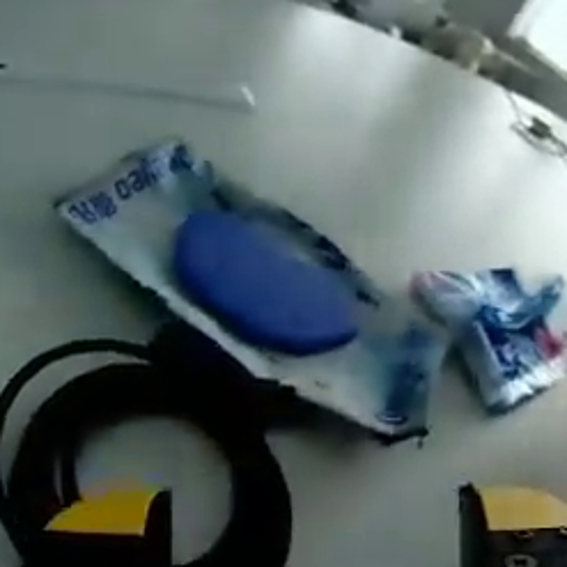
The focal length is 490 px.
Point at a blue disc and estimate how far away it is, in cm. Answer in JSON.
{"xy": [283, 304], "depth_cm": 24.5}
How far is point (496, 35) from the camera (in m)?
2.323
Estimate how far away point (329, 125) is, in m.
0.469
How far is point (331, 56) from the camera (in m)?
0.682
